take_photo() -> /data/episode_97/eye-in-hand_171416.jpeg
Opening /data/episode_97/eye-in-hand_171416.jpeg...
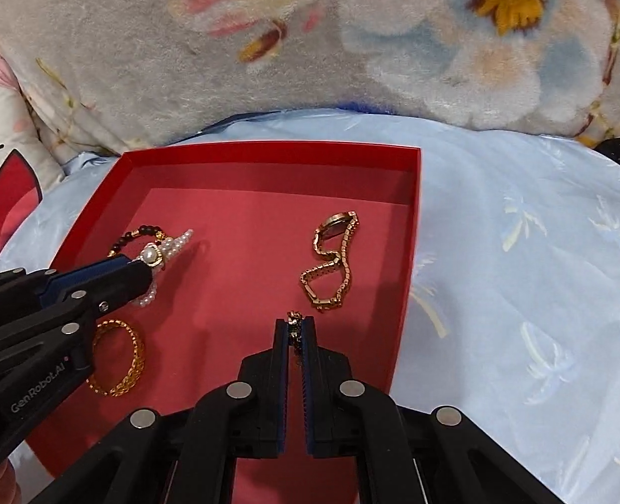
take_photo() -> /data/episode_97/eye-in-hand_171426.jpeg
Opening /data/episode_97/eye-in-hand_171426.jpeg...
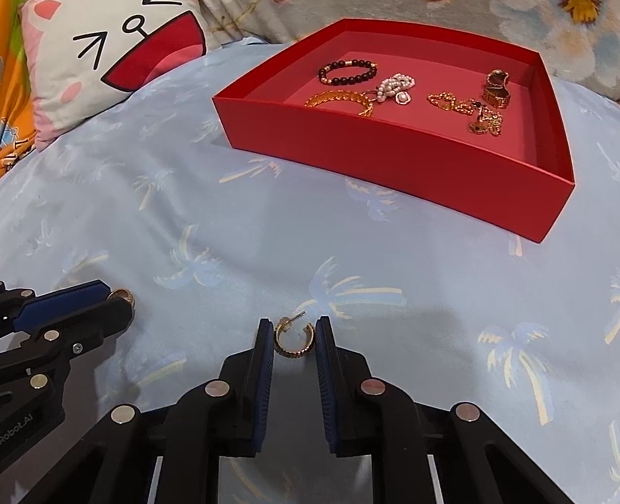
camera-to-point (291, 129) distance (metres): 0.190
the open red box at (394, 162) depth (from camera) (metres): 0.169
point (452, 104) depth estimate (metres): 0.236
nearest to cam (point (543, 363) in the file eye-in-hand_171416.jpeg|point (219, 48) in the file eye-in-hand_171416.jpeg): point (543, 363) in the file eye-in-hand_171416.jpeg
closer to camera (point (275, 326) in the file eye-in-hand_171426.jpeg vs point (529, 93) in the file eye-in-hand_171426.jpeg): point (275, 326) in the file eye-in-hand_171426.jpeg
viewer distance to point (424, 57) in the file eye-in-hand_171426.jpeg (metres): 0.300
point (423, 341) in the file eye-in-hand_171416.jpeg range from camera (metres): 0.153
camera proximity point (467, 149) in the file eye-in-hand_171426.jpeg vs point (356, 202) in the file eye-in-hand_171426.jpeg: point (467, 149) in the file eye-in-hand_171426.jpeg
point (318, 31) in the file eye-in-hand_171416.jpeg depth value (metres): 0.198
